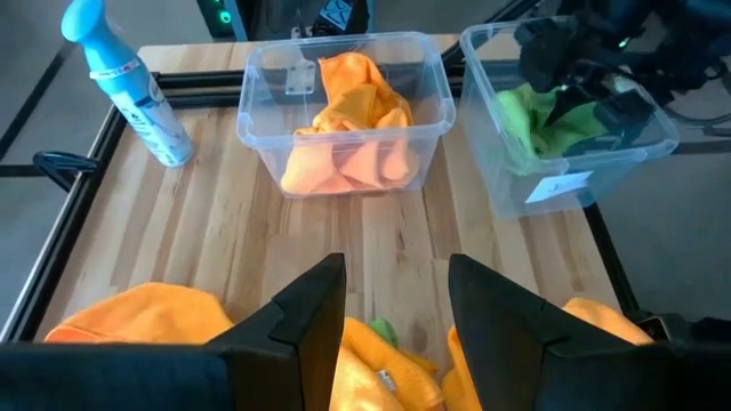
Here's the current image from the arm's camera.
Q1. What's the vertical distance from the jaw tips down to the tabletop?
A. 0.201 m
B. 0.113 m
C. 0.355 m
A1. C.

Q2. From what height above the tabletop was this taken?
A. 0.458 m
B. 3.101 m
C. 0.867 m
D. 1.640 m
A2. A.

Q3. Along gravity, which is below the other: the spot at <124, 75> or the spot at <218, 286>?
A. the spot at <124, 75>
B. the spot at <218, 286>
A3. B.

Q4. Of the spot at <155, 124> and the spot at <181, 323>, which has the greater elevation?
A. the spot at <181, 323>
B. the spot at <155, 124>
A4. B.

